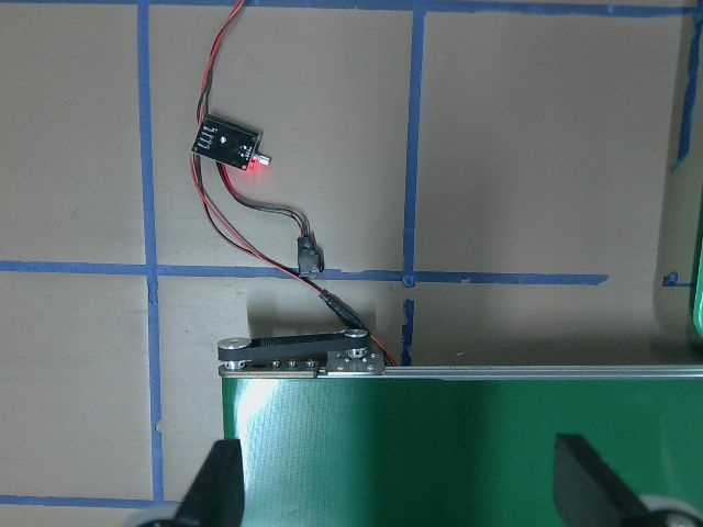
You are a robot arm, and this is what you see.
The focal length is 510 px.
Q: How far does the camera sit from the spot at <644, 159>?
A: around 0.462 metres
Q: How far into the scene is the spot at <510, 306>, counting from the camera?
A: around 0.482 metres
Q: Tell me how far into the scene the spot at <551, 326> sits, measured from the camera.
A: around 0.485 metres
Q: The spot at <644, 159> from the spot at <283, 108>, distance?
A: around 0.330 metres
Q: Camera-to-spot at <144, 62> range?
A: around 0.452 metres
